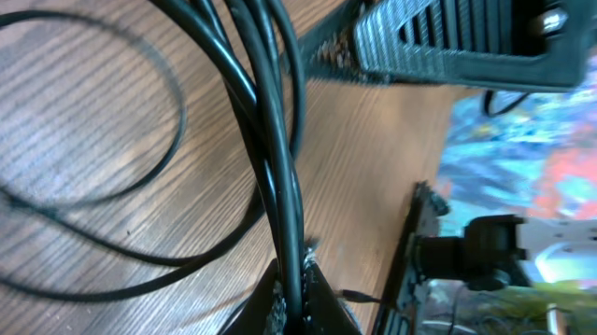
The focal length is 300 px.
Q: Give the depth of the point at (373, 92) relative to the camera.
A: Approximately 53.3 cm.
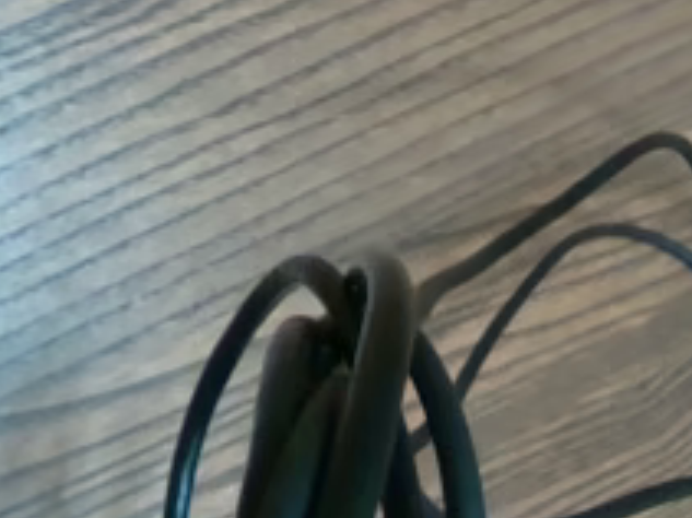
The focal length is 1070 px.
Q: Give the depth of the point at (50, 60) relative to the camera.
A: Approximately 27.0 cm.
